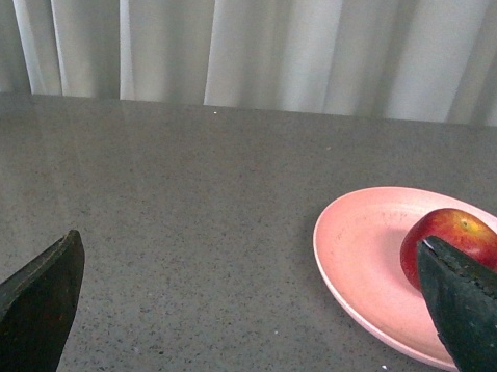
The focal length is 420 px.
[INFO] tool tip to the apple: 337 mm
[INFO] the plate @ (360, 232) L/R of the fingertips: right
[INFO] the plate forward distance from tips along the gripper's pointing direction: 282 mm
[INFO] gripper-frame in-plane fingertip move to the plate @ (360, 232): right by 161 mm and down by 230 mm
